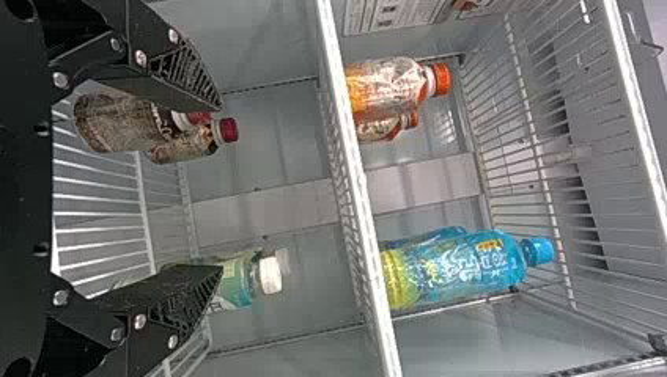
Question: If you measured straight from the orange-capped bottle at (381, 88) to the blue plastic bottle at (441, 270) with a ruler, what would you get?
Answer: about 20.6 cm

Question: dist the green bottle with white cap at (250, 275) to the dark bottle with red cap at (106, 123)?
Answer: about 22.0 cm

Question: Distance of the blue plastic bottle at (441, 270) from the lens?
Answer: about 35.6 cm

